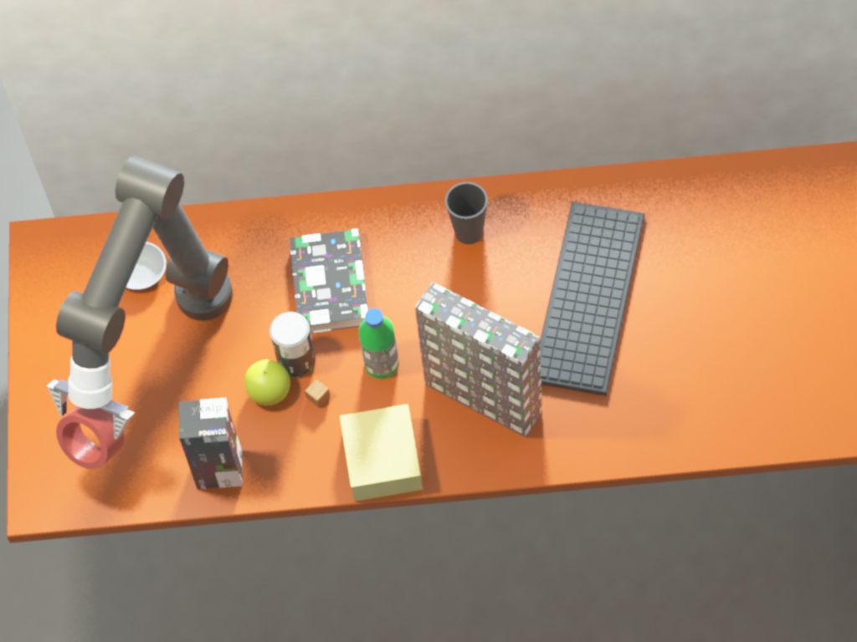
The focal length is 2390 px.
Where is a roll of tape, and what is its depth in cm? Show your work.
Position in the image: (81, 444)
Edges: (70, 412), (110, 458)
Size in pixels = sqrt((110 - 70)^2 + (458 - 412)^2) = 61 px
Physical size: about 9.8 cm
Depth = focal length * physical size / size in pixels = 2390 * 9.8 / 61 = 384.0 cm
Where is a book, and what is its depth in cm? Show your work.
Position in the image: (329, 280)
Edges: (294, 285), (363, 277)
Size in pixels = sqrt((363 - 294)^2 + (285 - 277)^2) = 69 px
Physical size: about 12.0 cm
Depth = focal length * physical size / size in pixels = 2390 * 12.0 / 69 = 415.7 cm
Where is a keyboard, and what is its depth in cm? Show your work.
Position in the image: (589, 298)
Edges: (552, 290), (625, 305)
Size in pixels = sqrt((625 - 552)^2 + (305 - 290)^2) = 75 px
Physical size: about 12.9 cm
Depth = focal length * physical size / size in pixels = 2390 * 12.9 / 75 = 411.1 cm
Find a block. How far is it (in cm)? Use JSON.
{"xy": [317, 393], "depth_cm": 401.7}
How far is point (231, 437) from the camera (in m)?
3.867
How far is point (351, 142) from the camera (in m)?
4.636
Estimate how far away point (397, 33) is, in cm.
432.4
